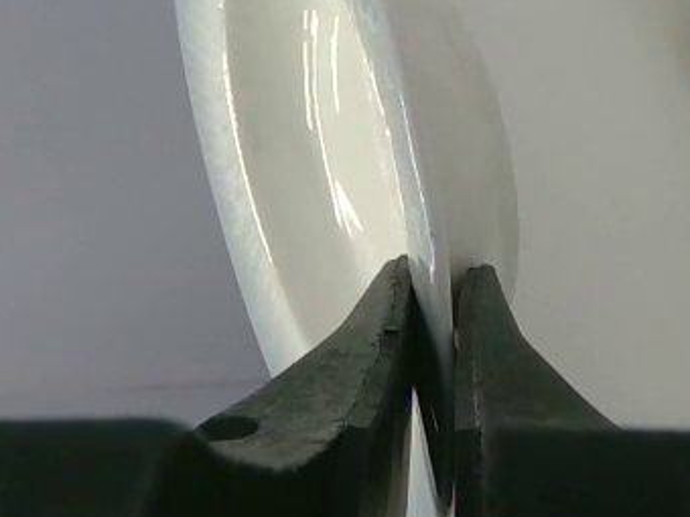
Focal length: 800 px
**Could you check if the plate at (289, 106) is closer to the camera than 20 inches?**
Yes

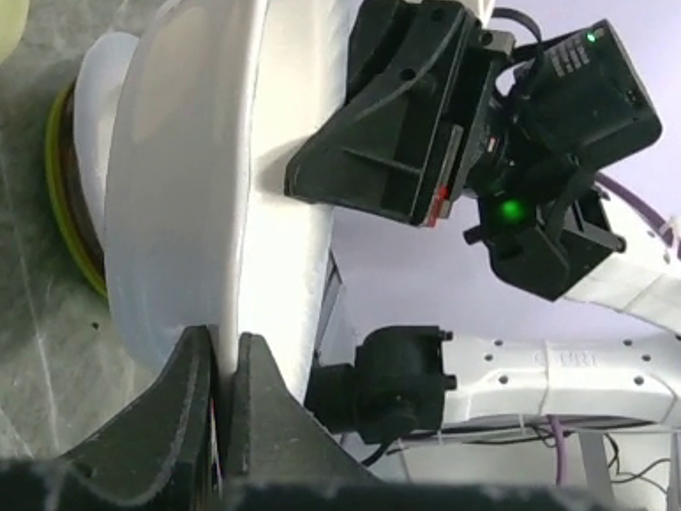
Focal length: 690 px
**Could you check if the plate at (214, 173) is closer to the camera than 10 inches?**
Yes

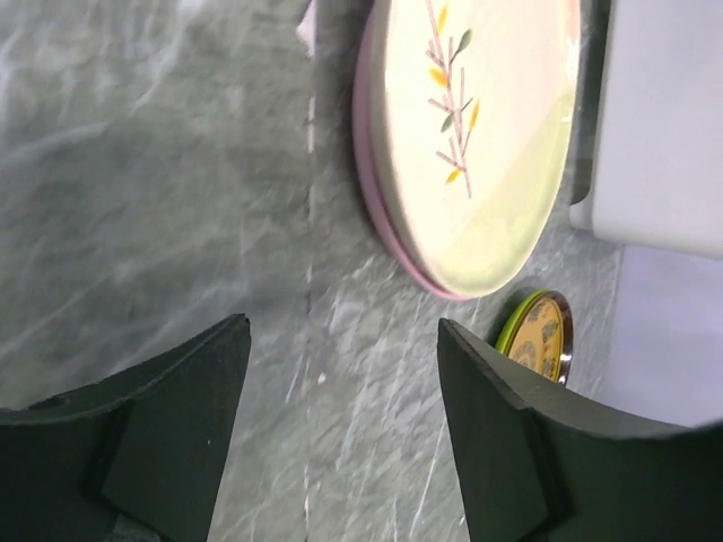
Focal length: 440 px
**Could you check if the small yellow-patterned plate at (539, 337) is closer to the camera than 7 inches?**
No

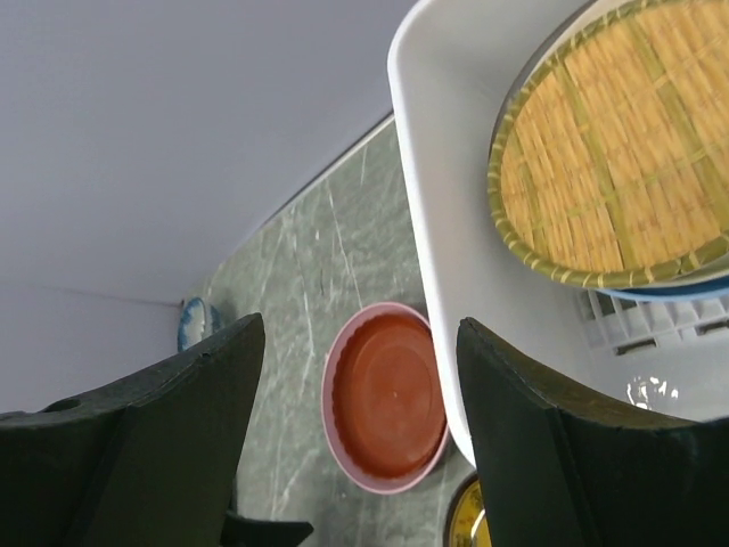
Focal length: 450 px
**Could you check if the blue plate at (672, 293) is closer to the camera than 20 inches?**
Yes

